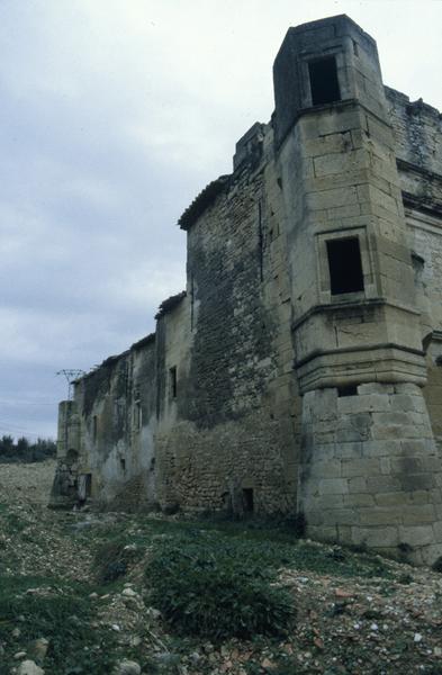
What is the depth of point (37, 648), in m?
3.58
